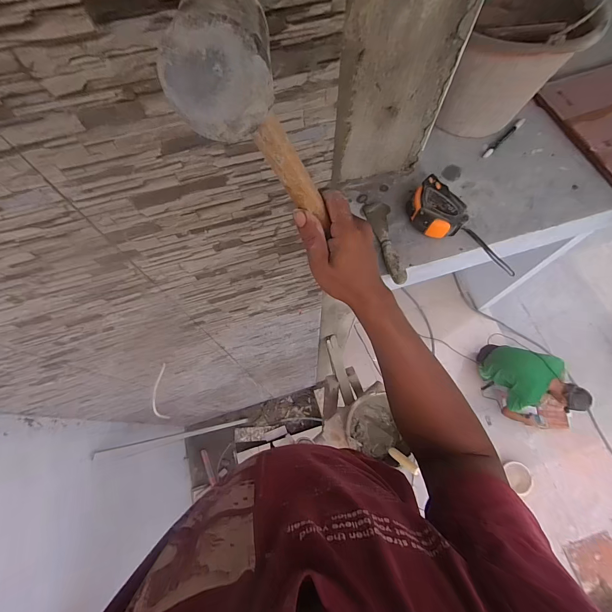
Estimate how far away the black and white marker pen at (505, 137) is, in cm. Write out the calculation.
Edges: (481, 157), (523, 118)
Real size across the view ≈ 11.8 cm
Apparent size = sqrt((523 - 481)^2 + (157 - 118)^2) = 57 px
Focal length ≈ 320 px
Depth = focal length * real size / apparent size = 320 * 11.8 / 57 = 66.2 cm
